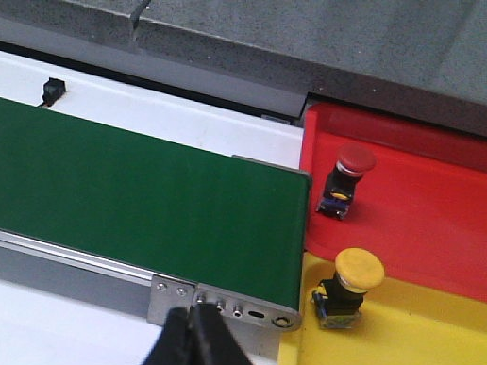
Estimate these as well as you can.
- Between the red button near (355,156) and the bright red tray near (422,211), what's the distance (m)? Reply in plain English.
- The vector from the red button near (355,156) to the bright red tray near (422,211) has a length of 0.131 m.
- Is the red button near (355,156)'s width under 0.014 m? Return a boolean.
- false
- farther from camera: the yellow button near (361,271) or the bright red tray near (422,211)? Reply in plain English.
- Between the yellow button near (361,271) and the bright red tray near (422,211), the one lying at greater depth is the bright red tray.
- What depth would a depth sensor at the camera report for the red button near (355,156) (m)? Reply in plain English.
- The distance from the camera to the red button near (355,156) comes out to 0.452 m.
